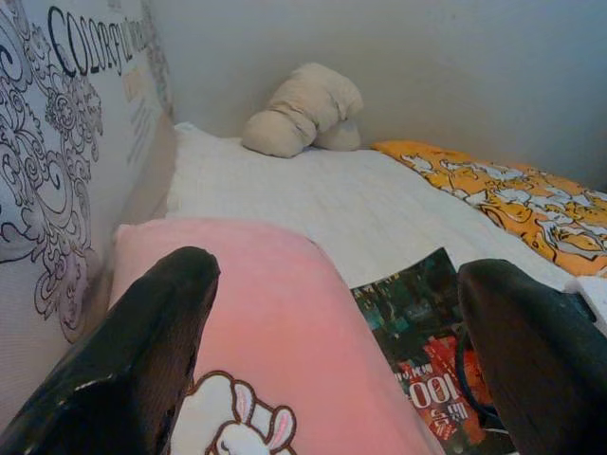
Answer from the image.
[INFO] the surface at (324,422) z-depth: 22.5 centimeters
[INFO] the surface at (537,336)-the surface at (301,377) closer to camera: the surface at (537,336)
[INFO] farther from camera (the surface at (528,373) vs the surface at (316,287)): the surface at (316,287)
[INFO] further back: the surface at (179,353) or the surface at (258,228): the surface at (258,228)
